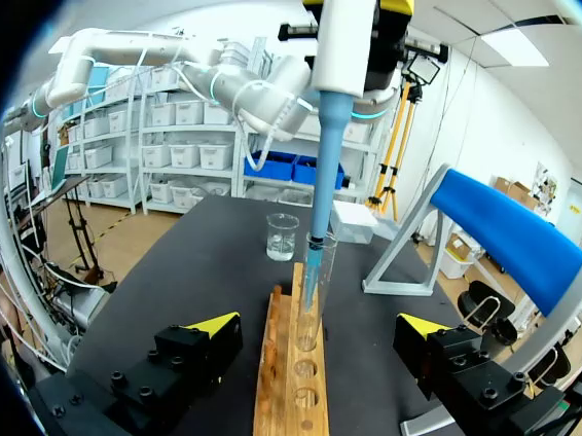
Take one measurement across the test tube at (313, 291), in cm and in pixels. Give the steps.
True span ~ 1.8 cm
Edge pixels: (301, 289), (326, 293)
Span in the image = sqrt((326 - 301)**2 + (293 - 289)**2) = 25 px
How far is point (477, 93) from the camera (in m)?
1.751
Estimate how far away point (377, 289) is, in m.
0.411
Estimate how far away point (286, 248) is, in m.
0.439
